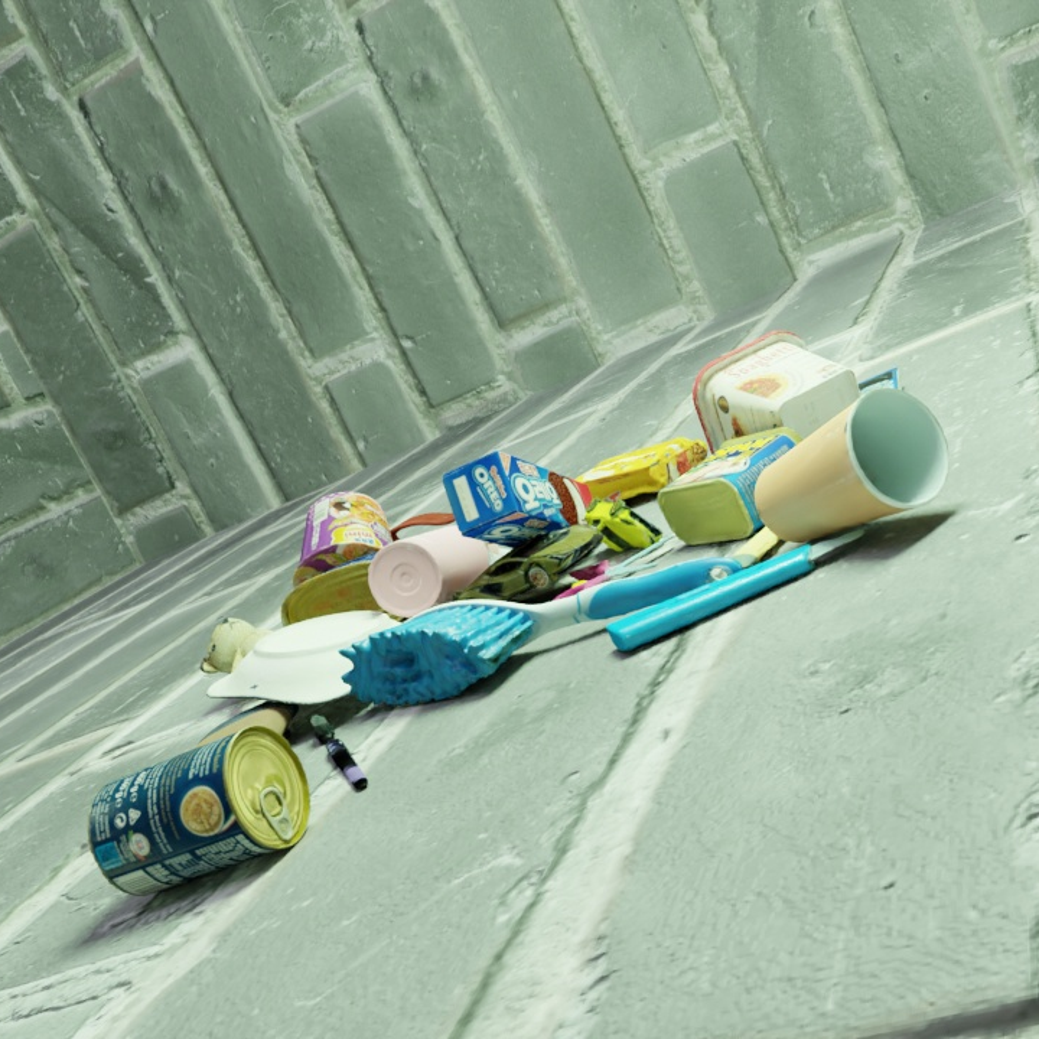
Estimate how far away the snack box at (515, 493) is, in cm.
113.7
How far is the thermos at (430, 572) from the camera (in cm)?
119.6
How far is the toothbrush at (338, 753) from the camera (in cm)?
91.4
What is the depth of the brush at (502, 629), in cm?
93.6
